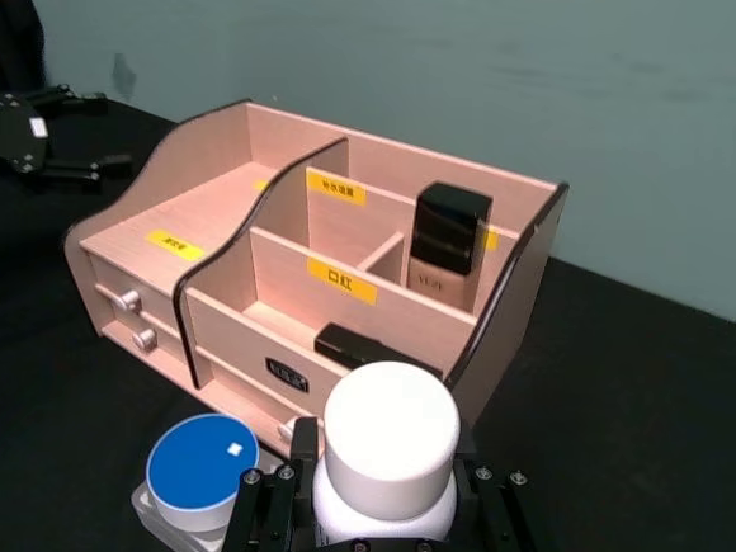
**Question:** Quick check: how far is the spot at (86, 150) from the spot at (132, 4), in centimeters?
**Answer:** 22.2 cm.

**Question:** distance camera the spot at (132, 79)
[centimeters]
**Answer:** 78.5 cm.

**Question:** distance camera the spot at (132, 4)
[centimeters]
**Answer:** 70.1 cm.

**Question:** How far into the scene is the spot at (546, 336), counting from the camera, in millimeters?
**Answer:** 399 mm.

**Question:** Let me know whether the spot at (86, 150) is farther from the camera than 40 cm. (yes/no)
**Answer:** Yes.

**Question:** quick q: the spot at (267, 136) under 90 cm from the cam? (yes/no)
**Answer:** Yes.

